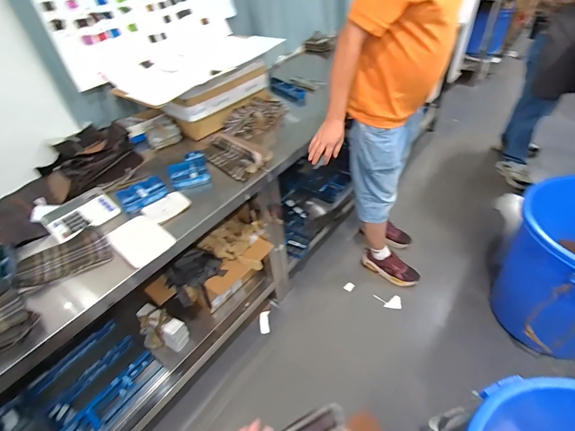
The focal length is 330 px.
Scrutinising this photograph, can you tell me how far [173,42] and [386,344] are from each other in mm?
1786

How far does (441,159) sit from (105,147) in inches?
90.36

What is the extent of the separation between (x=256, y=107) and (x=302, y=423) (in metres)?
1.341

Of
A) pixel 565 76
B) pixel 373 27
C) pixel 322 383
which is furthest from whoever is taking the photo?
pixel 565 76

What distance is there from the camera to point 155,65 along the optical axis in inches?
60.36

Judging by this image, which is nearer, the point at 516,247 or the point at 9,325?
the point at 9,325

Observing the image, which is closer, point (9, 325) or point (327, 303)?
point (9, 325)

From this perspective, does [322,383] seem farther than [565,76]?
No

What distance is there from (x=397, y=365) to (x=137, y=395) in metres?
1.070

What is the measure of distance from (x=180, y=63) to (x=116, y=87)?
0.342 meters

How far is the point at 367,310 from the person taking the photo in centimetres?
163.2

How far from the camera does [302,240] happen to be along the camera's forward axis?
1710 mm

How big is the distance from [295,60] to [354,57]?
4.238 feet

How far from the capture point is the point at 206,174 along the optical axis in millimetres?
1189

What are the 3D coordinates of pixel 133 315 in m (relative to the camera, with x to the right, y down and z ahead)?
(-0.679, 0.441, 1.429)

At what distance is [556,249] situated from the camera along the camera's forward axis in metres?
1.113

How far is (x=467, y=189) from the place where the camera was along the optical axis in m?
2.269

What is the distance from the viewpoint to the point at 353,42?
42.03 inches

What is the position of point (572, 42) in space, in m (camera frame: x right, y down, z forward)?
(1.491, -0.905, 1.761)

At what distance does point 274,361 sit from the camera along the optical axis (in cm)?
150.9

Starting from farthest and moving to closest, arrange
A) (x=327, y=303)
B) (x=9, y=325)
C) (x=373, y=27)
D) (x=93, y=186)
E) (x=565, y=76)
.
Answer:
(x=565, y=76) > (x=327, y=303) > (x=93, y=186) > (x=373, y=27) > (x=9, y=325)

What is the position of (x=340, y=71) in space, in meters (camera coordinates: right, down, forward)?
(0.180, -0.493, 1.129)

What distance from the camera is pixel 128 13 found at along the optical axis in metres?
1.493
